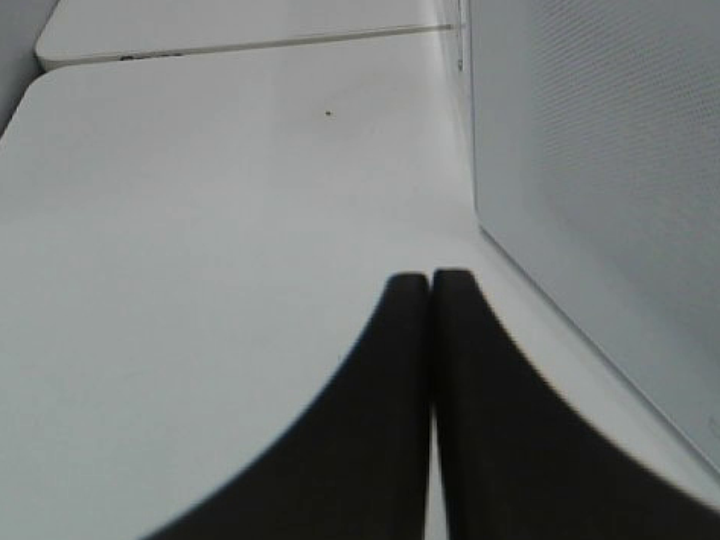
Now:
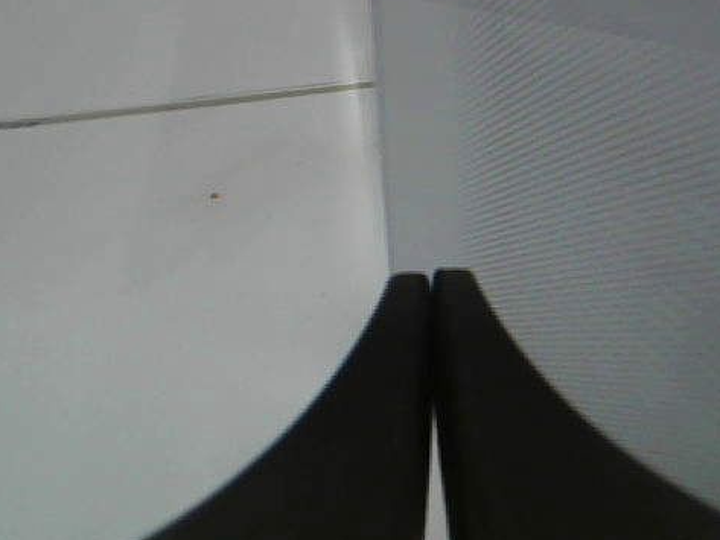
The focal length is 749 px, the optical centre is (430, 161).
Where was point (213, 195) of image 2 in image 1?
[327, 113]
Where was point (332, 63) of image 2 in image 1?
[416, 8]
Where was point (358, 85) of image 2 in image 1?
[439, 27]
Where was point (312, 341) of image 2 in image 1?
[410, 224]
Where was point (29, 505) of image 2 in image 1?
[214, 323]
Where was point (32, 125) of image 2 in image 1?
[178, 54]
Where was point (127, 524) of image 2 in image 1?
[284, 337]
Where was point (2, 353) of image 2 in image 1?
[181, 223]
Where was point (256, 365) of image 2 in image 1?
[369, 239]
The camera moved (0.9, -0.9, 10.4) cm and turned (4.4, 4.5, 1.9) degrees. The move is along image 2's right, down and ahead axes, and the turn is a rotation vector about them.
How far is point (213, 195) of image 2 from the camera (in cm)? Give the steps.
Same point in image 1: (327, 113)
Lens distortion: small
Without the rotation = (327, 113) rotated by (-4.4, -4.5, -1.9) degrees = (266, 175)
Disparity in x = 266 - 213 = 53 px
Pixels from centre = 266 - 430 = -164 px
Depth = (focal length × move right - pixels from centre × move ahead) / disparity = (749 × 0.9 - (-164) × 10.4) / 53 = (674.1 - (-1705.6)) / 53 = 2379.7 / 53 = 44.9 cm
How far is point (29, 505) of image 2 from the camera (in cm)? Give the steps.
Same point in image 1: (214, 323)
Lens distortion: small
Without the rotation = (214, 323) rotated by (-4.4, -4.5, -1.9) degrees = (150, 398)
Disparity in x = 150 - 29 = 121 px
Pixels from centre = 150 - 430 = -280 px
Depth = (focal length × move right - pixels from centre × move ahead) / disparity = (749 × 0.9 - (-280) × 10.4) / 121 = (674.1 - (-2912)) / 121 = 3586.1 / 121 = 29.6 cm
